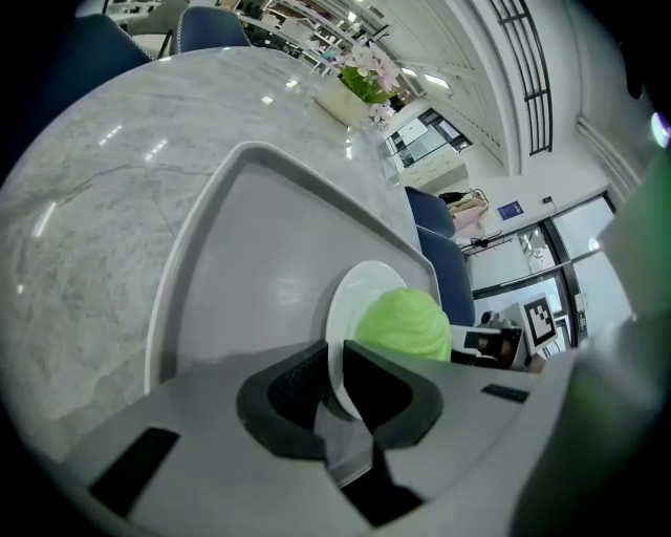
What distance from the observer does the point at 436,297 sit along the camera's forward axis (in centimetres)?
29.1

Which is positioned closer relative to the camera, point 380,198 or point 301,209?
point 301,209

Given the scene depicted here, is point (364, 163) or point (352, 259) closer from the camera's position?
point (352, 259)

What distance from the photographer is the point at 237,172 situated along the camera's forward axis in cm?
10.3

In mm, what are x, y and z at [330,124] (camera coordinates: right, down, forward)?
(-9, -314, 276)

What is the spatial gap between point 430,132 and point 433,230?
512.4cm

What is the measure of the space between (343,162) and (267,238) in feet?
0.729

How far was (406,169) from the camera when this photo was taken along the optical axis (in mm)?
3471

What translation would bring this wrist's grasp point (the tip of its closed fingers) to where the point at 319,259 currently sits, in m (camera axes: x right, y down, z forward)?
(-0.022, -0.061, 0.028)

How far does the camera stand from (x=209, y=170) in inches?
3.84

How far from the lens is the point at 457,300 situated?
349 mm

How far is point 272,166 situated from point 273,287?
105 millimetres

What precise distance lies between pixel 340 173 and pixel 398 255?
0.161 m

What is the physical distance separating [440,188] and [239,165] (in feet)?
13.914

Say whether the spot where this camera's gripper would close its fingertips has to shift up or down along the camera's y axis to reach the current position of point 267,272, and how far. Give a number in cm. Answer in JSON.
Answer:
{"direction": "up", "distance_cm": 5.0}

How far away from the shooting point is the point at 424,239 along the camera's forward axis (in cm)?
43.9

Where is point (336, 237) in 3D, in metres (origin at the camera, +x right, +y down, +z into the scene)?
(0.001, -0.031, 0.159)

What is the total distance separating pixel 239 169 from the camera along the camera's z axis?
10.4 cm

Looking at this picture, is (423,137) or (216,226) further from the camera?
(423,137)

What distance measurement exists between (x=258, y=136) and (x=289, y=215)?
0.117 meters

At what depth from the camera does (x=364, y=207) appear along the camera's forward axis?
0.585 feet

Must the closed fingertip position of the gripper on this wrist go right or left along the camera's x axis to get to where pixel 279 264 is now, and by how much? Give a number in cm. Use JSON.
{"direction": "left", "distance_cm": 4.9}

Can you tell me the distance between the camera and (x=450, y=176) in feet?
8.926

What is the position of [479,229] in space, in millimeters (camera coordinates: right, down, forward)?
(2564, -688, 2194)

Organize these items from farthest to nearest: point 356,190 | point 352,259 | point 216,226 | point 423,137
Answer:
1. point 423,137
2. point 356,190
3. point 352,259
4. point 216,226

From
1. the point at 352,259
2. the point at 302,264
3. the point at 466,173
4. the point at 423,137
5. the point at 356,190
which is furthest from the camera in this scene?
the point at 423,137

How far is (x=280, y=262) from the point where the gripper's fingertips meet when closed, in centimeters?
7.5
